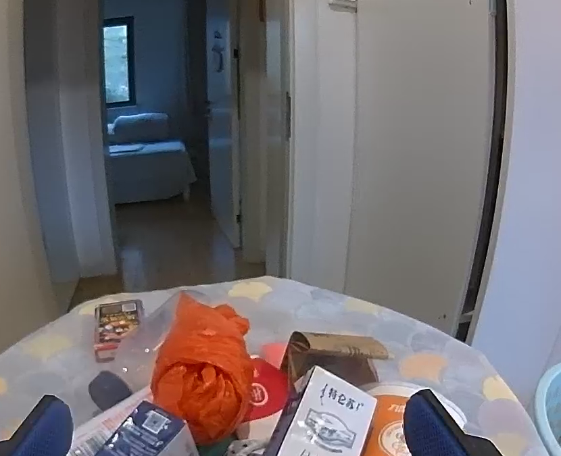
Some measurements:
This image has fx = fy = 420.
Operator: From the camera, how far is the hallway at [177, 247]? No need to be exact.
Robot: 281 centimeters.
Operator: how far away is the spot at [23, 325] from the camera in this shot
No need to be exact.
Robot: 94 centimeters.
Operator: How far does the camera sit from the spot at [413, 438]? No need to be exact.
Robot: 10 centimeters.
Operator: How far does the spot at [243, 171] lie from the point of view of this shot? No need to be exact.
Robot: 249 centimeters.
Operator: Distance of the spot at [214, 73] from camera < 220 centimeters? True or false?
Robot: False.
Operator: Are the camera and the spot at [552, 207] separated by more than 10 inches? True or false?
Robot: True.
